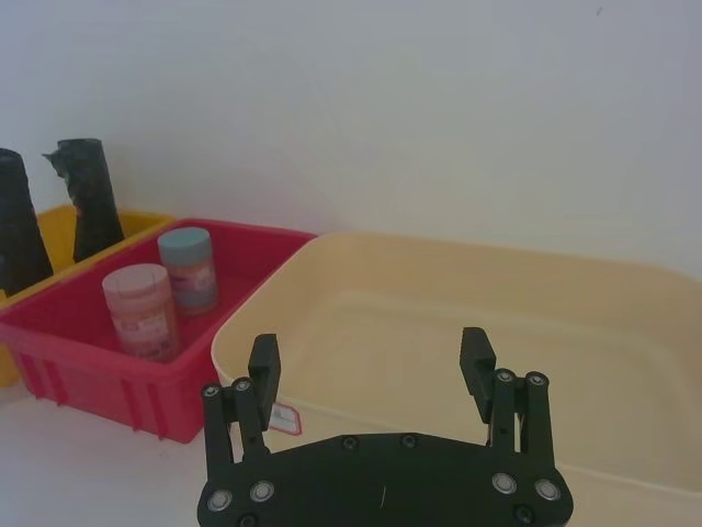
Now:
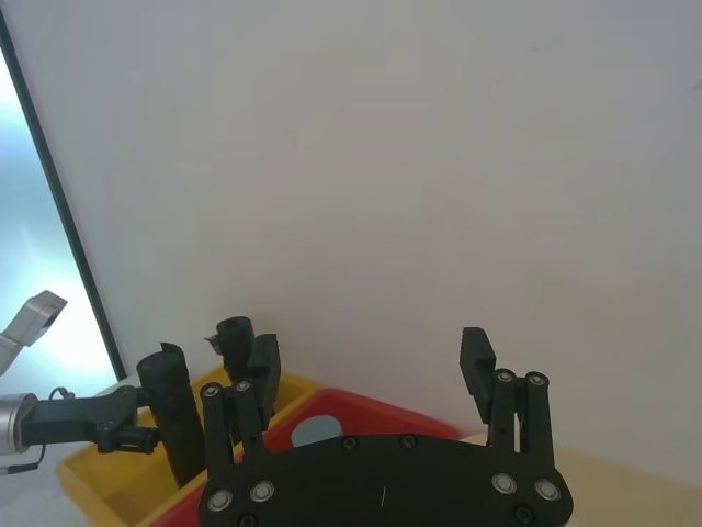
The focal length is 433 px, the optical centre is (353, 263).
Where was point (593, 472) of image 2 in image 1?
[424, 248]
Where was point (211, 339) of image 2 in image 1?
[51, 156]
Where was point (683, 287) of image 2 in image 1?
[498, 80]
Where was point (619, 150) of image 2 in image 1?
out of view
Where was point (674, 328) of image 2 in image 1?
[488, 116]
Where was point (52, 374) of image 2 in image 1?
out of view
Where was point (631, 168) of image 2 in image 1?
out of view
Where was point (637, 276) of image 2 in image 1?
[469, 73]
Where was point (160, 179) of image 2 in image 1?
out of view
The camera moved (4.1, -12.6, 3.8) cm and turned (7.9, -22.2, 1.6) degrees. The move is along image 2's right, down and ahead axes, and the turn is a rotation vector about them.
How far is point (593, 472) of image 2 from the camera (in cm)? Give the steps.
Same point in image 1: (424, 248)
Lens distortion: small
Corrected for the turn = (424, 248) rotated by (-7.9, 22.2, -1.6) degrees = (620, 306)
Parallax in y = 306 − 472 = -166 px
Pixels from centre = 306 − 263 = 43 px
Depth = (focal length × move down − pixels from centre × move ahead) / parallax = (433 × (-12.6) − 43 × 3.8) / (-166) = (-5455.8 − 163.4) / (-166) = -5619.2 / (-166) = 33.9 cm
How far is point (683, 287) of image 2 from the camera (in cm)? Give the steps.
Same point in image 1: (498, 80)
Lens distortion: small
Corrected for the turn = (498, 80) rotated by (-7.9, 22.2, -1.6) degrees = (704, 106)
Parallax in y = 106 − 287 = -181 px
Pixels from centre = 106 − 263 = -157 px
Depth = (focal length × move down − pixels from centre × move ahead) / parallax = (433 × (-12.6) − (-157) × 3.8) / (-181) = (-5455.8 − (-596.6)) / (-181) = -4859.2 / (-181) = 26.8 cm
